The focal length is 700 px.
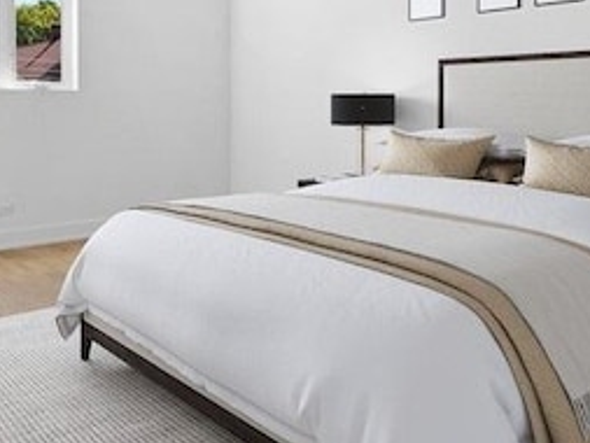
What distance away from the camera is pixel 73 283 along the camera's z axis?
2.92 m

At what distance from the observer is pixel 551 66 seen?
3.64 m

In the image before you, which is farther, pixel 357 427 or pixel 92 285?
pixel 92 285

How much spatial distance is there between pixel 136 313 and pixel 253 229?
1.63 feet

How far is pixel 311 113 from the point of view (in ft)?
17.6

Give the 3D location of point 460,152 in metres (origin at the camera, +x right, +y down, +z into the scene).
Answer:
(0.85, -0.36, 3.54)

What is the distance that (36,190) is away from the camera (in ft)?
17.3

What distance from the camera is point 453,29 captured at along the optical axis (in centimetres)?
422

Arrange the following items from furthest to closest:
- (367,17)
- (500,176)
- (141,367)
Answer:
(367,17)
(500,176)
(141,367)

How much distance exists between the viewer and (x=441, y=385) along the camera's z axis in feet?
5.09

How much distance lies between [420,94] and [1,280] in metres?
2.87

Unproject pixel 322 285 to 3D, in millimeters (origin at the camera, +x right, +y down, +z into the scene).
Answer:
(75, 160, 1888)

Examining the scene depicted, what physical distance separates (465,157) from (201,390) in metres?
1.90

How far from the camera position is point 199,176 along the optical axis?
612cm

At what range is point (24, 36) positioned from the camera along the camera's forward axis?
16.8ft

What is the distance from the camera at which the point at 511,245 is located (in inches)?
80.5

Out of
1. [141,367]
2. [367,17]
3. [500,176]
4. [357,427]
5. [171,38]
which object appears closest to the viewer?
[357,427]

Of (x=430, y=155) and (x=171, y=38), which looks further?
(x=171, y=38)

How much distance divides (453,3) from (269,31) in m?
1.91

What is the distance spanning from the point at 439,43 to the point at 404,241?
2546 mm

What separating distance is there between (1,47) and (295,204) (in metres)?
3.30

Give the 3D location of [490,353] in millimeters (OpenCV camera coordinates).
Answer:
(448, 291, 1642)

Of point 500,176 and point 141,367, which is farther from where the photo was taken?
point 500,176
